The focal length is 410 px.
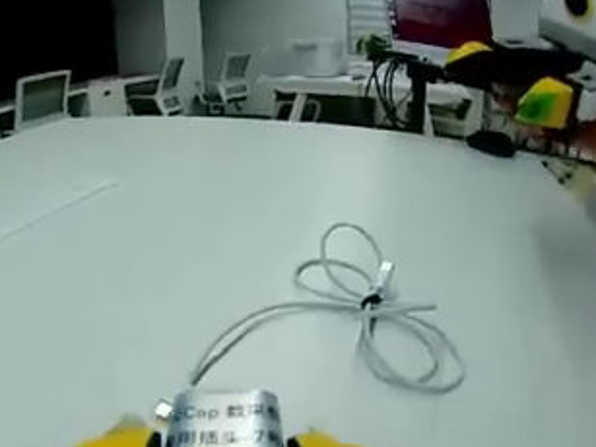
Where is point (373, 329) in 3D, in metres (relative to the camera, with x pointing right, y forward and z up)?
(0.046, 0.234, -0.061)

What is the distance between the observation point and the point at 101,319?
0.228 meters

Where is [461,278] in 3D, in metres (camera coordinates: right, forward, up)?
(0.123, 0.287, -0.039)

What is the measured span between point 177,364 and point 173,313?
1.83 inches

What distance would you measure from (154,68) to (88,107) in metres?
1.338

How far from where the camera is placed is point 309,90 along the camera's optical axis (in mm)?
2106

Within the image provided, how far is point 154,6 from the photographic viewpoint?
10.972ft

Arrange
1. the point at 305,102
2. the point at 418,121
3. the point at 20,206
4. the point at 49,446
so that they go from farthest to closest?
the point at 305,102, the point at 418,121, the point at 20,206, the point at 49,446

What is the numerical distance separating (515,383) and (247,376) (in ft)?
0.483

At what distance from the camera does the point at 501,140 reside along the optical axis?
664mm

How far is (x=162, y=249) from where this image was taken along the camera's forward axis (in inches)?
12.45

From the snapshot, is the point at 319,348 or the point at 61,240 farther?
the point at 61,240

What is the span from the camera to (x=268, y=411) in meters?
0.112

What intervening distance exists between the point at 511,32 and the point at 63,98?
14.111 ft

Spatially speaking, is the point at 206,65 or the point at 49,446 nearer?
the point at 49,446

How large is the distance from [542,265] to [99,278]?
0.359 meters

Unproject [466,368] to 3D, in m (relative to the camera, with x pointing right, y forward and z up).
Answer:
(0.096, 0.202, -0.076)

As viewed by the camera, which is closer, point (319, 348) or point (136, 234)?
point (319, 348)

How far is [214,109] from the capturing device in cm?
410.8

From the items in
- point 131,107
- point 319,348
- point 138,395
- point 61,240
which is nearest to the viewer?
point 138,395

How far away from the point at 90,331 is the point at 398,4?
819 mm

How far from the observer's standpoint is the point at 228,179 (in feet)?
1.577

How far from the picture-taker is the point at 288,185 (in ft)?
1.523
